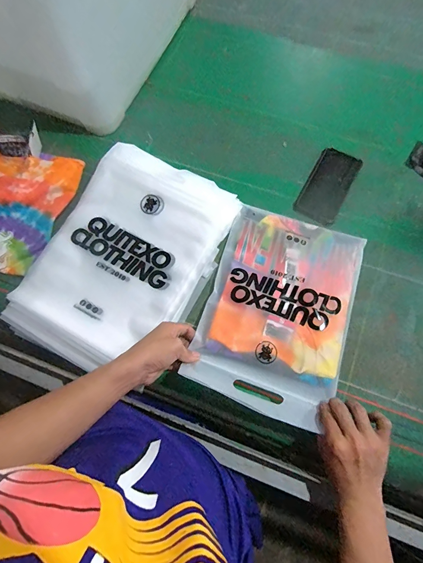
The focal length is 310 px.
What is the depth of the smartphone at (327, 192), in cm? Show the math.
Opposite edges: (344, 153), (310, 219)
Physical span parallel to the image plane: about 14.8 cm
Apparent span = sqrt((344 - 310)^2 + (219 - 153)^2) = 74 px
Distance from the camera = focal length * physical span / apparent span = 310 * 14.8 / 74 = 62.0 cm
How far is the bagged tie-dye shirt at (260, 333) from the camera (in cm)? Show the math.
Opposite edges: (315, 225), (249, 408)
Physical span parallel to the image plane: about 33.2 cm
Apparent span = sqrt((315 - 249)^2 + (408 - 225)^2) = 195 px
Distance from the camera = focal length * physical span / apparent span = 310 * 33.2 / 195 = 52.8 cm
